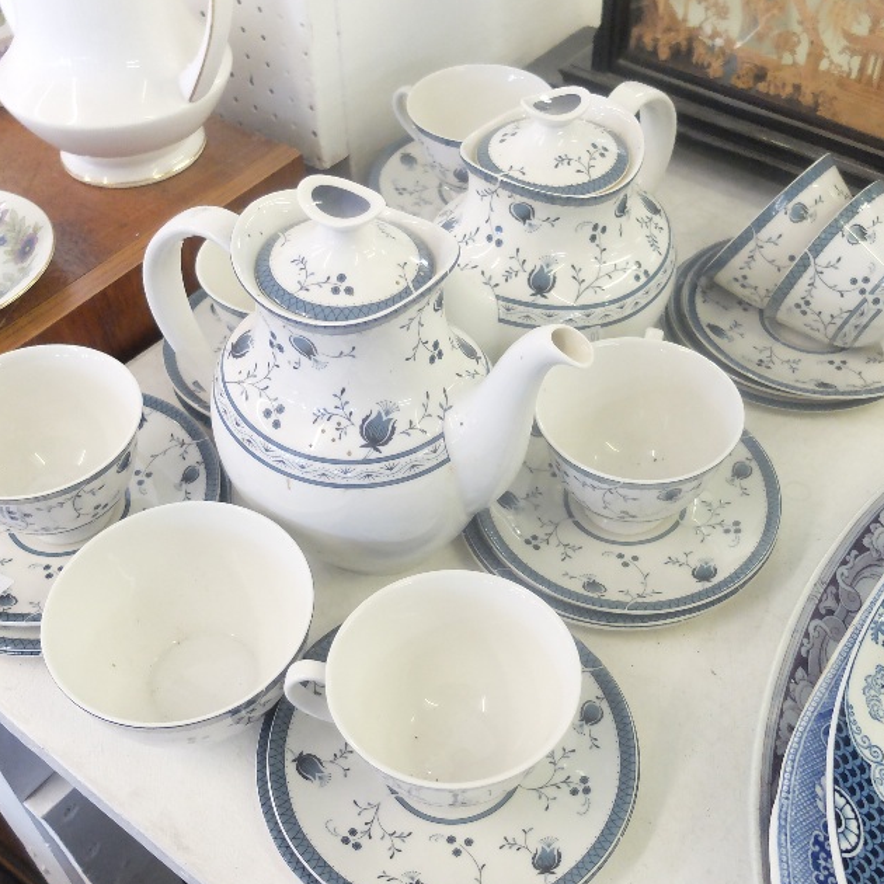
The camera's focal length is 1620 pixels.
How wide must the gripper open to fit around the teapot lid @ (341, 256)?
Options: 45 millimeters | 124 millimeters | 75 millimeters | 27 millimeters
75 millimeters
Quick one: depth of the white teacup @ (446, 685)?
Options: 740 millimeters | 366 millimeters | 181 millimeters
740 millimeters
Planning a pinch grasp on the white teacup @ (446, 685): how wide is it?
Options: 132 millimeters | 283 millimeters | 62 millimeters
132 millimeters
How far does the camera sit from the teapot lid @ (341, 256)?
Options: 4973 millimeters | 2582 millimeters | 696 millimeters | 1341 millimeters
696 millimeters
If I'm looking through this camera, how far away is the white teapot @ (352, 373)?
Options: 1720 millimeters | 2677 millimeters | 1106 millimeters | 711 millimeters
711 millimeters
